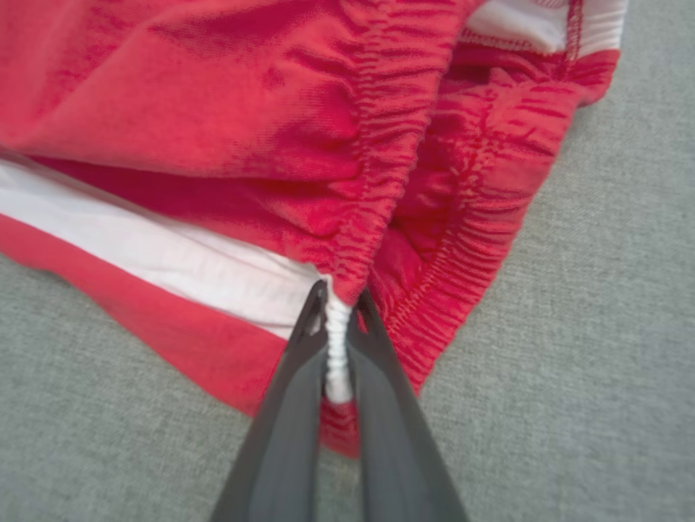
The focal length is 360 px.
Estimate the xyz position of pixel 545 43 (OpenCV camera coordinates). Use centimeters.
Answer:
(7.2, -7.9, 13.1)

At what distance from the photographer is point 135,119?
0.092m

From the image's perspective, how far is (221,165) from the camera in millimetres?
92

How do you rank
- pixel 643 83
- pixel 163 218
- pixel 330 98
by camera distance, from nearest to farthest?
pixel 330 98, pixel 163 218, pixel 643 83

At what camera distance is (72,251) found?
110mm

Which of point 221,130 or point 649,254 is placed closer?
point 221,130

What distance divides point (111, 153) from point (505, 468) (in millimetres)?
134

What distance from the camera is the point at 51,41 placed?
0.118 metres

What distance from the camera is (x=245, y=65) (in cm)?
9.0

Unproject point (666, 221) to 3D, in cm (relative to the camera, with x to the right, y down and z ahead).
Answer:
(10.4, -1.3, 11.9)

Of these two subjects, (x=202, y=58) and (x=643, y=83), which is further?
(x=643, y=83)

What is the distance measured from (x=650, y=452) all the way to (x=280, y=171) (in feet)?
0.395

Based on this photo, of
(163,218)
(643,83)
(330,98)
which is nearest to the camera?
(330,98)

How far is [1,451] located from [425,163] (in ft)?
0.483

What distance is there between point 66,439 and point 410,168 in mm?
121

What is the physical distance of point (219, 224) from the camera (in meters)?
0.110

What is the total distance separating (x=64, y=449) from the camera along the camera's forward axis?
0.310 ft

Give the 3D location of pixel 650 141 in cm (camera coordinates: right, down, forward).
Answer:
(11.1, -4.4, 13.4)

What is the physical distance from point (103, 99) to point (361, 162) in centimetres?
7.1

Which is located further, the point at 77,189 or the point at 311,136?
the point at 77,189

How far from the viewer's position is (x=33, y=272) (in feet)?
0.368

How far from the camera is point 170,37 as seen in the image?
0.287 ft

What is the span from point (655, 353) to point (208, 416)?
126 millimetres
